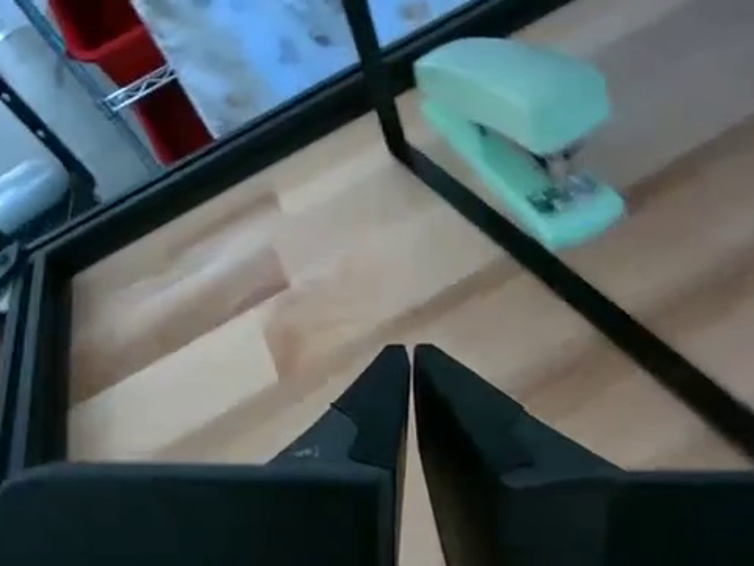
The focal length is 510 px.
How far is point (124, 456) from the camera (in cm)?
20.7
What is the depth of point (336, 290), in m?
0.225
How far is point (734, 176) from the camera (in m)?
0.192
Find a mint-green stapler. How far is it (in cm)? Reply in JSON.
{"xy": [516, 99], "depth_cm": 17.7}
